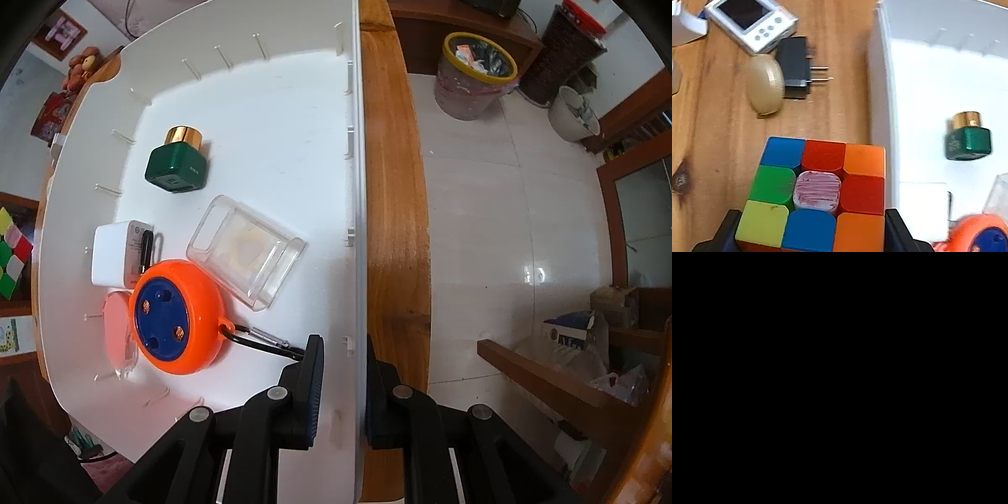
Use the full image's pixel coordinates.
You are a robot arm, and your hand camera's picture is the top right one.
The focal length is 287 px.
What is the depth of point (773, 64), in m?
0.230
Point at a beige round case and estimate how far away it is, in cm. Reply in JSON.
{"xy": [765, 85], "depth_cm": 23.1}
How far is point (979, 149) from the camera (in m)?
0.232
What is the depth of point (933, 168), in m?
0.263
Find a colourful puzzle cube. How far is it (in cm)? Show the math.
Position in the image: (816, 199)
Endpoints: (744, 209), (884, 223)
Size in the image = √((884 − 744)² + (223 − 209)²) = 141 px
Actual size ≈ 5.3 cm
Depth = focal length × actual size / size in the image = 287 × 5.3 / 141 = 10.8 cm
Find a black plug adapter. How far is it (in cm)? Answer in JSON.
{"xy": [795, 66], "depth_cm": 25.7}
